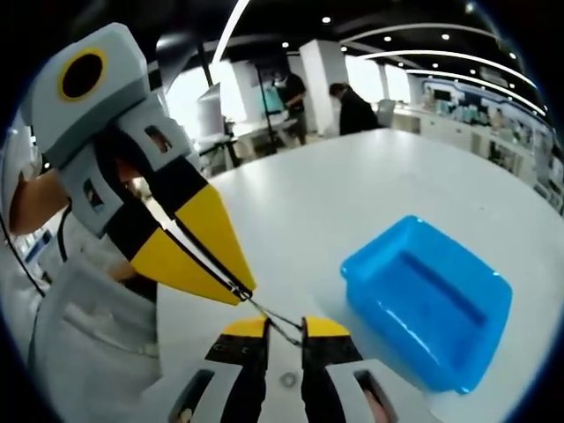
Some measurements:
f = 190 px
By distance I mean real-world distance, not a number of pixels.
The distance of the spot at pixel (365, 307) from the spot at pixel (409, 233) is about 11.3 centimeters.
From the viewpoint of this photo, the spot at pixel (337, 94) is 140.7 centimeters away.
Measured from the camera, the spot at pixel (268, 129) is 180.0 centimeters away.
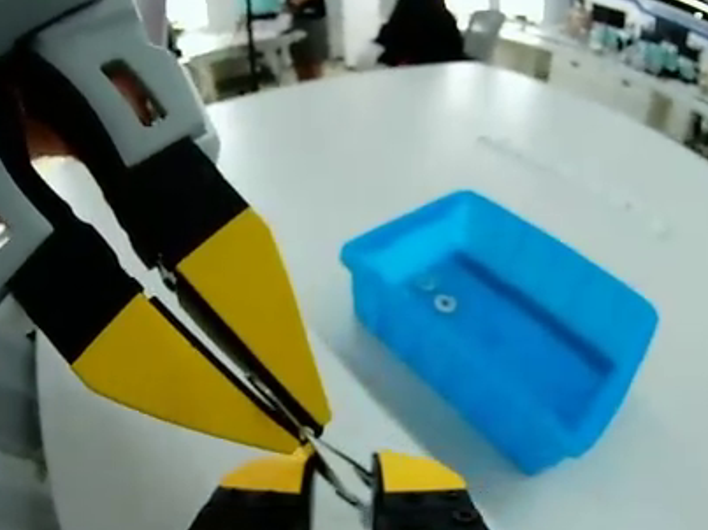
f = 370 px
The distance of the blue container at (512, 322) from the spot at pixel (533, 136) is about 41.4 centimeters.
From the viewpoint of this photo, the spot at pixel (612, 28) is 297.0 centimeters away.
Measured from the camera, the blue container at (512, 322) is 23.8 centimeters away.
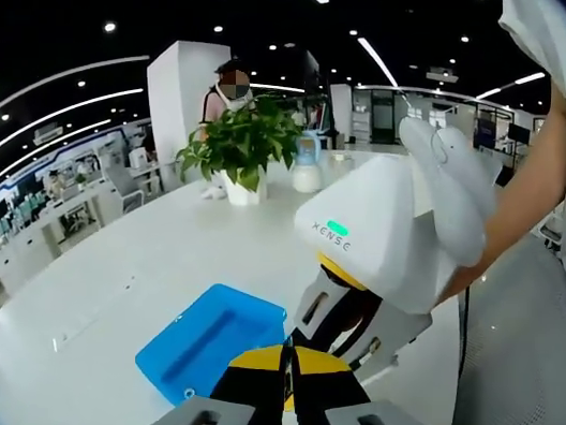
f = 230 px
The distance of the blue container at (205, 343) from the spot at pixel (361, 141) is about 594.8 centimeters.
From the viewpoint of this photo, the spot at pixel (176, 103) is 246.0 centimeters away.
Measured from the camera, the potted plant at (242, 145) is 55.9 centimeters away.
